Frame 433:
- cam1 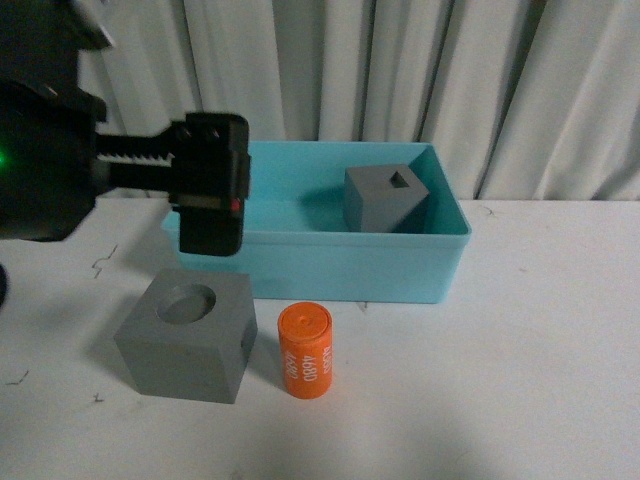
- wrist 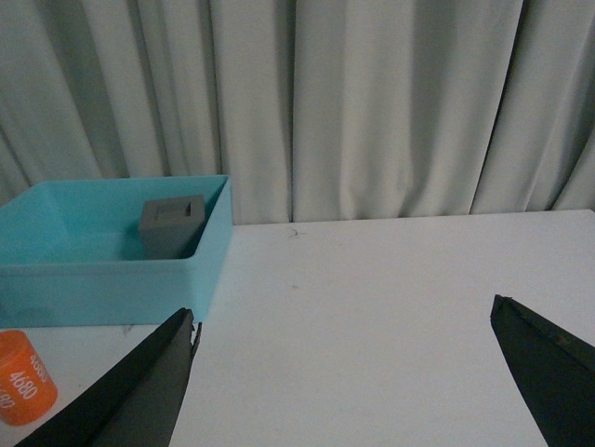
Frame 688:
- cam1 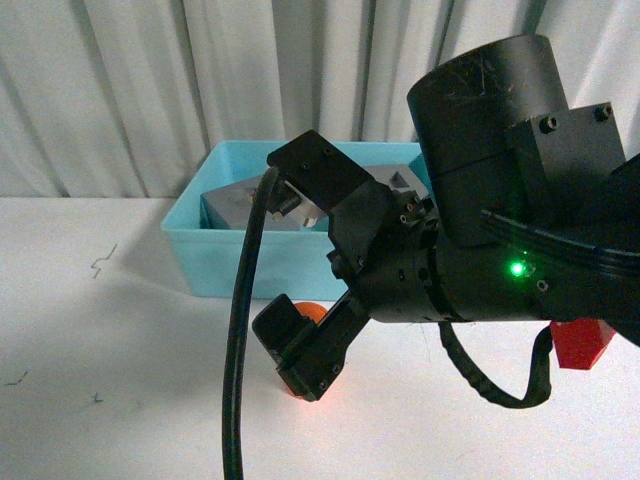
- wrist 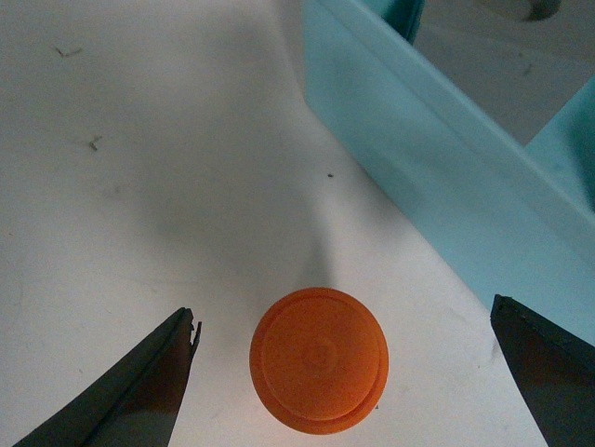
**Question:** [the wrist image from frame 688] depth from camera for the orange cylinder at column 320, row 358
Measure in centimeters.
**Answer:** 11.7

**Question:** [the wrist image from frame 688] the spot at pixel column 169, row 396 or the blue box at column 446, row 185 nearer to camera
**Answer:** spot at pixel column 169, row 396

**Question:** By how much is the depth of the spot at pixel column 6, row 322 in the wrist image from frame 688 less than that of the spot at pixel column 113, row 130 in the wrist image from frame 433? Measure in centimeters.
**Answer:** 39.1

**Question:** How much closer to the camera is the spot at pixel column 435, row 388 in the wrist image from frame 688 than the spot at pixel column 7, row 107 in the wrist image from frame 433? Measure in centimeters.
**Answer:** 34.6

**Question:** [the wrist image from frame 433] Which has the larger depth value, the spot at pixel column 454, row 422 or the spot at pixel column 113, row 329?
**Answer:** spot at pixel column 113, row 329

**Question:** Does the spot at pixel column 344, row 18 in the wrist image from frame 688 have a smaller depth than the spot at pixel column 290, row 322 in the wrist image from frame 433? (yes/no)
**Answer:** yes

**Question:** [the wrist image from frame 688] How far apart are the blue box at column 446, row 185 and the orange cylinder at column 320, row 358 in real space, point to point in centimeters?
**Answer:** 10.6

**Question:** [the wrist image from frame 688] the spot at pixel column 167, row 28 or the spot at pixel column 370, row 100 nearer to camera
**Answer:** spot at pixel column 370, row 100

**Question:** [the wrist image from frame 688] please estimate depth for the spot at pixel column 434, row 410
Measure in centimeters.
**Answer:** 18.8

